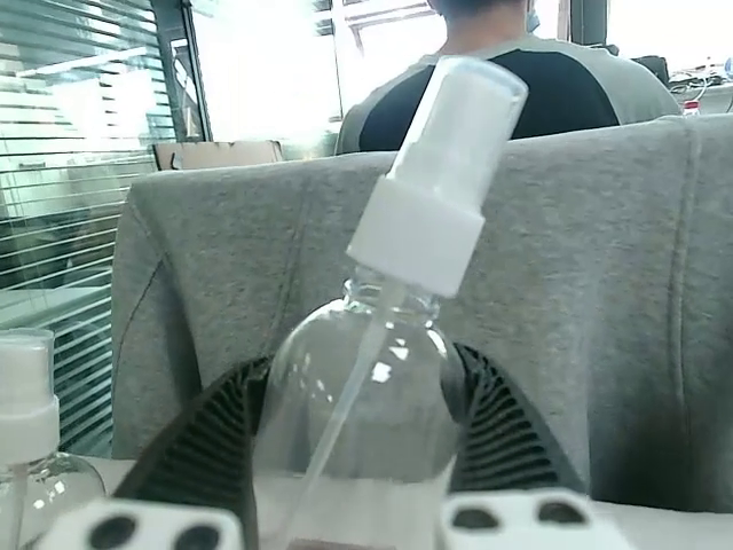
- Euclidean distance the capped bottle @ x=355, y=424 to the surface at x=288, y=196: 23.0 cm
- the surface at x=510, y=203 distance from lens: 25.7 cm
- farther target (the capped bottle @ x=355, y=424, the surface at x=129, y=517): The capped bottle @ x=355, y=424
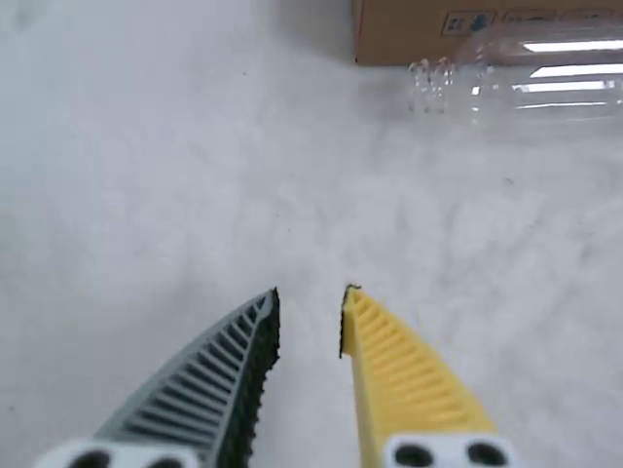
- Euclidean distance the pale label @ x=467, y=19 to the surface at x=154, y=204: 14.1 cm
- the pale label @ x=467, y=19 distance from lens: 16.6 cm
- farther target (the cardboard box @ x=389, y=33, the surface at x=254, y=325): The cardboard box @ x=389, y=33
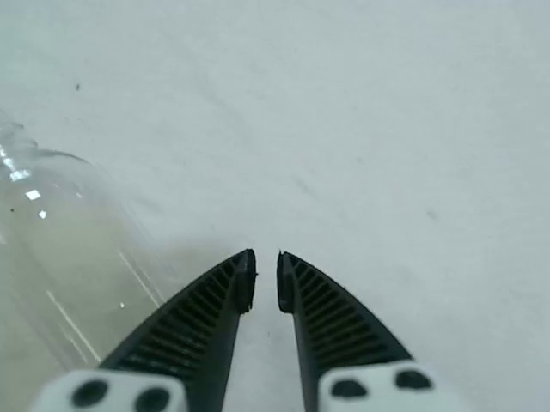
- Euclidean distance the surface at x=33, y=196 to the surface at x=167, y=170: 4.9 cm
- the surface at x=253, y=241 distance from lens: 15.5 cm
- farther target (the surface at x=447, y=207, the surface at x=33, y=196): The surface at x=447, y=207
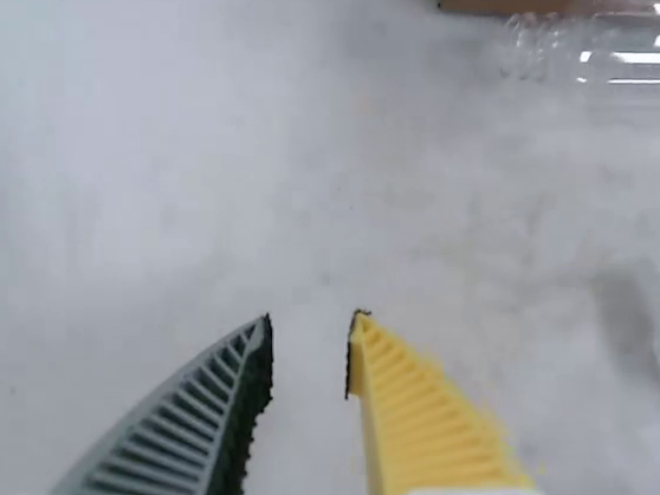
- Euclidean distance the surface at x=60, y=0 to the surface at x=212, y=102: 7.5 cm
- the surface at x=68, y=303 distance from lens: 16.6 cm
